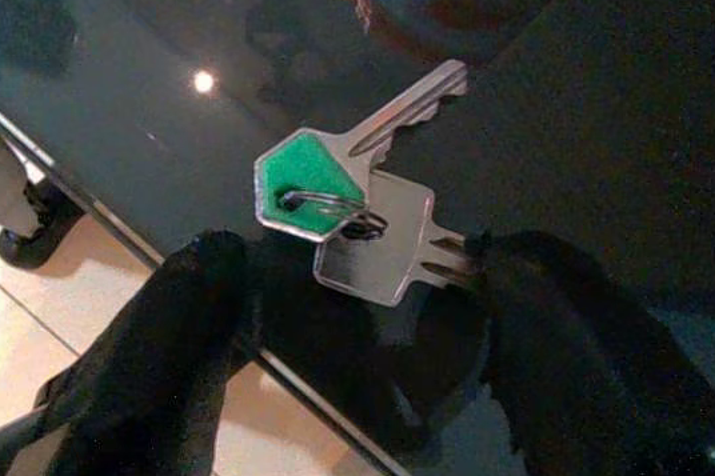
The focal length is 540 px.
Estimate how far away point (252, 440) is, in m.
0.69
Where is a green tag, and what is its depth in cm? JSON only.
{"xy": [302, 164], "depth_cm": 10.1}
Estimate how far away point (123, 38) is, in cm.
12.4
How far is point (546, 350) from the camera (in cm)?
7.2
